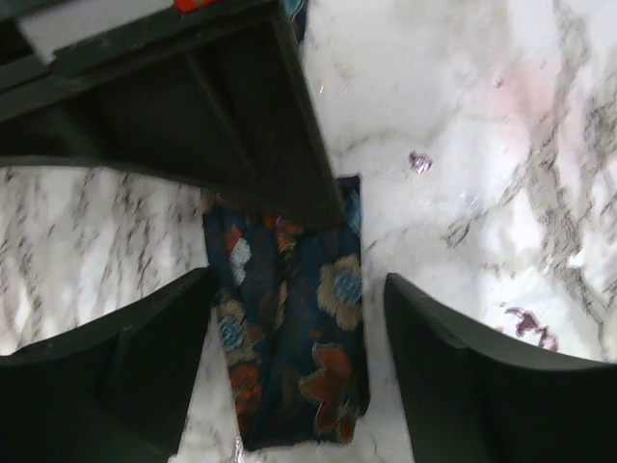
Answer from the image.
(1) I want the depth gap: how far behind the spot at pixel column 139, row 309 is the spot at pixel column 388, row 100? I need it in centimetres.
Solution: 6.0 centimeters.
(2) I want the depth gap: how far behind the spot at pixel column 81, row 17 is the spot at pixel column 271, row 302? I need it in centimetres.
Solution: 7.6 centimeters.
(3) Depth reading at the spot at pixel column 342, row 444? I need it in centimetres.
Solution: 14.2 centimeters.
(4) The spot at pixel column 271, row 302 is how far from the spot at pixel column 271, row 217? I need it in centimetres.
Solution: 3.3 centimeters.
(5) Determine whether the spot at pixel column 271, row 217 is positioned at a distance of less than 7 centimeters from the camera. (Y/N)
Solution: N.
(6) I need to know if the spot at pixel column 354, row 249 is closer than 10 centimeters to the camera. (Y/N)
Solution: N.
